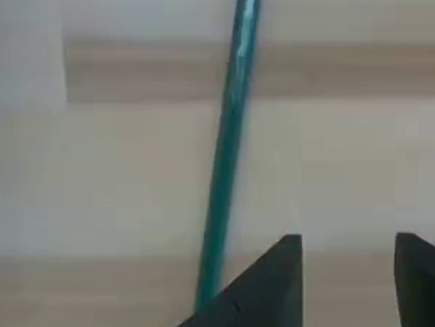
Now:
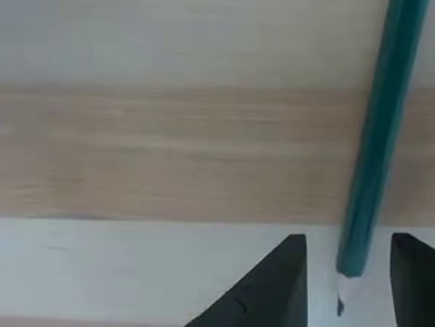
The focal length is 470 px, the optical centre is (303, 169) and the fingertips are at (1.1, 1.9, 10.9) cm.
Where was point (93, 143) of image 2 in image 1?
[6, 298]
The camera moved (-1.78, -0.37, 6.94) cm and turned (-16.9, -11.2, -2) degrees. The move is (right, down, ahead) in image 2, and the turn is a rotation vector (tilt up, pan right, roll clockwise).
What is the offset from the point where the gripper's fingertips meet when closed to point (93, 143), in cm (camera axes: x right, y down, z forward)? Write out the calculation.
In image 1: (6, 298)
Lens distortion: small, but there's too little parallax to triangulate reliably
Depth by eye ~ 11.4 cm
Right of the camera = (x - centre x) * depth / focal length = (93 - 303) * 11.4 / 470 = -5.1 cm
Down from the camera = (y - centre y) * depth / focal length = (143 - 169) * 11.4 / 470 = -0.6 cm
From the fingertips = (right, down, depth) - fingertips = (-5.1, -0.6, 11.4) - (1.1, 1.9, 10.9) = (-6.2, -2.5, 0.5) cm
Between the fingers? no
